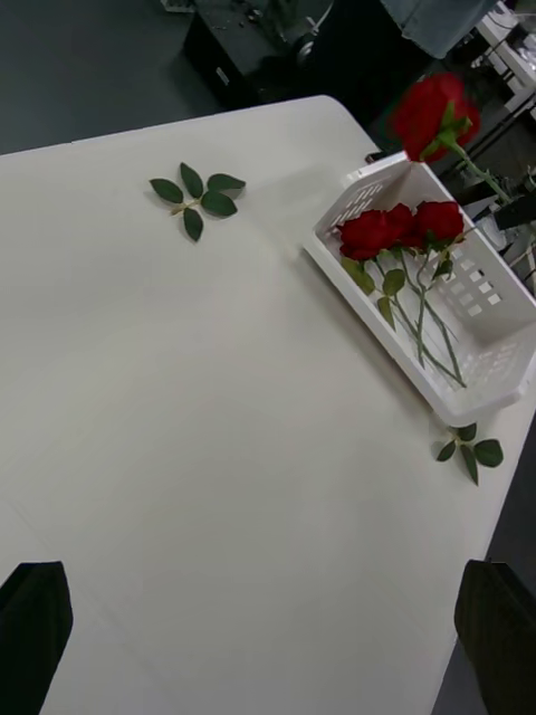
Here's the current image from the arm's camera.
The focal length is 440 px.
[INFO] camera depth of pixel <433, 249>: 0.707 metres.
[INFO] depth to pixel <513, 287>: 0.716 metres.
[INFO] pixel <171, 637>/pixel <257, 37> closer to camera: Pixel <171, 637>.
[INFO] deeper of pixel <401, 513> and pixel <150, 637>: Pixel <401, 513>.
